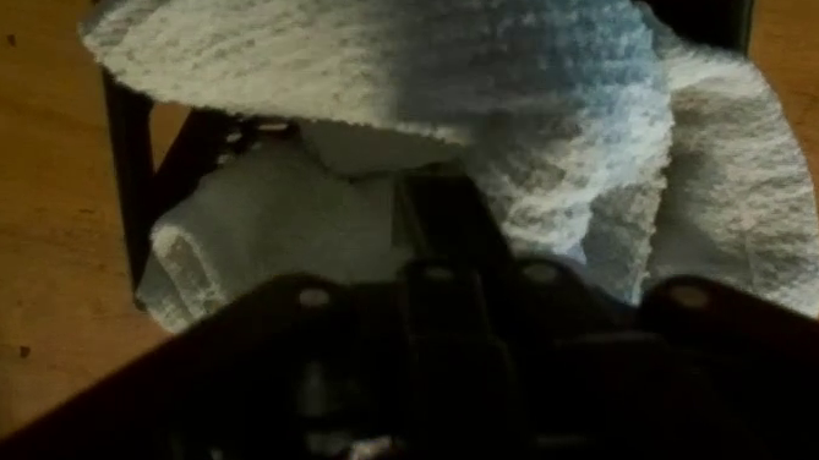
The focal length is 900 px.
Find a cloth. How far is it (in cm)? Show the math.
Pixel: (399, 11)
Opposite edges: (136, 89), (759, 75)
Apparent span = √((759 - 136)² + (89 - 75)²) = 623 px
Physical span ≈ 11.8 cm
Depth = focal length · physical span / apparent span = 900 · 11.8 / 623 = 17.0 cm
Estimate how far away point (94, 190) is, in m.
0.362
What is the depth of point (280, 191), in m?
0.212
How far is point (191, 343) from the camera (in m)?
0.110
